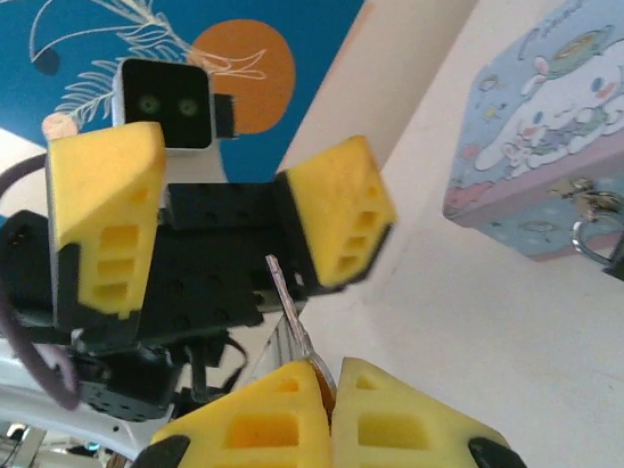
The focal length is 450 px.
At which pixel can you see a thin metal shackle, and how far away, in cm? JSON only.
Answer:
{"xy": [579, 243], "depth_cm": 22.8}

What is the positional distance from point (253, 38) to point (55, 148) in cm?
57.7

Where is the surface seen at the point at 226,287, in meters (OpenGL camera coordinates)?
(-0.036, -0.022, -0.190)

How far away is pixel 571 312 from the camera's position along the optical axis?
257 millimetres

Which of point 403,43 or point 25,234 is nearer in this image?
point 25,234

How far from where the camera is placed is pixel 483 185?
10.28 inches

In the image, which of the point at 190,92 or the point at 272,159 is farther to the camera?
the point at 272,159

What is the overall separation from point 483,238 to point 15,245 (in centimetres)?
32.0

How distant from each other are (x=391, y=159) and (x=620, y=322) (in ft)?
1.449

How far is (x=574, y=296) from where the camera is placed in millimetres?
259

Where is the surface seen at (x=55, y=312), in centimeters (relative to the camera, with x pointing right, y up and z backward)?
(-7.6, -2.3, -13.4)

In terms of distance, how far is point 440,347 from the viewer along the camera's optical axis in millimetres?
355

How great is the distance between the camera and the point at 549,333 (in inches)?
10.39

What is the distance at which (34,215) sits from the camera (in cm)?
24.4

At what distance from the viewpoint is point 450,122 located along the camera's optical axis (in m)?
0.514

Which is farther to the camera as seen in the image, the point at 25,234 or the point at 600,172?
the point at 25,234

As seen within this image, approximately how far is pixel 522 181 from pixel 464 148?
0.077 metres

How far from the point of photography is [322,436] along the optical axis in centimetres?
6.5
